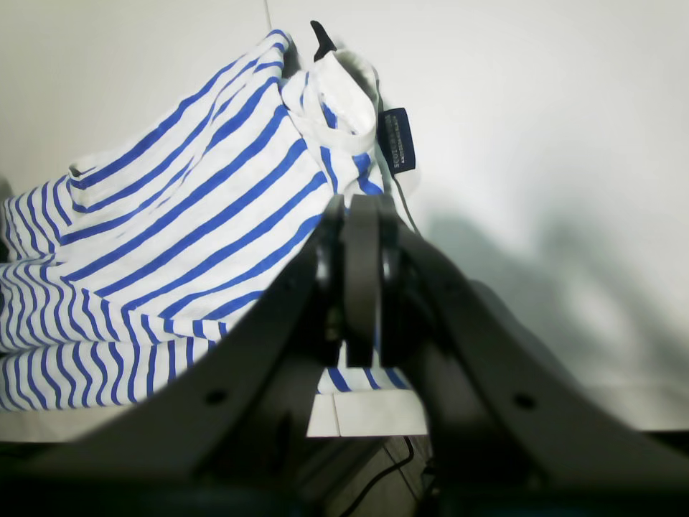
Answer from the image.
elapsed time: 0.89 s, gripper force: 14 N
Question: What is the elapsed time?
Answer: 0.89 s

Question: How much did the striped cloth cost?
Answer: The photo doesn't show a price, so I can't tell what it cost.

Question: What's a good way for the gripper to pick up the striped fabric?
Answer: Pinch a raised fold and lift slowly, so that the soft fabric doesn't slip or snag.

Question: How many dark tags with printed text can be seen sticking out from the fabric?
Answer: There is one dark tag with printed text.

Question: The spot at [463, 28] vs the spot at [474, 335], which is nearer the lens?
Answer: The spot at [474, 335].

